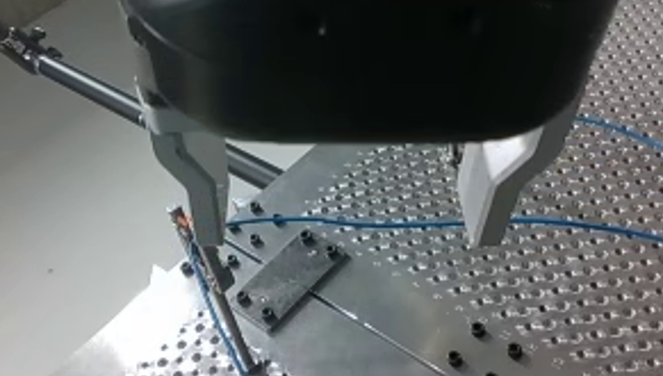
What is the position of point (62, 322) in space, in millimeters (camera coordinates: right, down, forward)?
(-580, 290, 1469)

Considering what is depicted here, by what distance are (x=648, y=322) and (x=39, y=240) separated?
150.4 cm

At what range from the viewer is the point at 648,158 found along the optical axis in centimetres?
62.9

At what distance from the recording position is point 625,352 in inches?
19.50

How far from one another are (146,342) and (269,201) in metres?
0.178

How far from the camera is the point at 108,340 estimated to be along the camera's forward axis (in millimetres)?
570

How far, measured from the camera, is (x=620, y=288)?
1.755 ft

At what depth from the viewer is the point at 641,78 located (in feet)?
2.327

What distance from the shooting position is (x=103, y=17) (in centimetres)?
253.9

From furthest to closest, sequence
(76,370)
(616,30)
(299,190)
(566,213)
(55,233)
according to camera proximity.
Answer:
(55,233) > (616,30) > (299,190) > (566,213) > (76,370)

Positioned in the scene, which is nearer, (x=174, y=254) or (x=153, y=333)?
(x=153, y=333)

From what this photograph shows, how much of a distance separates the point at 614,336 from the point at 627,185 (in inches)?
6.20

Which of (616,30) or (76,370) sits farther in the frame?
(616,30)

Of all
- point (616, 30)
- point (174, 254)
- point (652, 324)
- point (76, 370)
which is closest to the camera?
point (652, 324)

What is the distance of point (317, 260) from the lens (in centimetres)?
59.3

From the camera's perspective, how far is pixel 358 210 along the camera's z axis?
0.636 m

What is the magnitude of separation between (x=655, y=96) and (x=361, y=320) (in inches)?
14.68

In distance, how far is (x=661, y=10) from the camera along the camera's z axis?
2.588 feet

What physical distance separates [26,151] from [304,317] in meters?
1.672

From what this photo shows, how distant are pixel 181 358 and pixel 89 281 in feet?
3.580

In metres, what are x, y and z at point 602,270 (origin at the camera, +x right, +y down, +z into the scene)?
(0.209, 0.064, 0.549)

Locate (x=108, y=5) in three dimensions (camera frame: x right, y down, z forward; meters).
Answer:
(-0.851, -0.695, 2.605)

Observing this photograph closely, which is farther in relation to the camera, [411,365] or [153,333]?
[153,333]
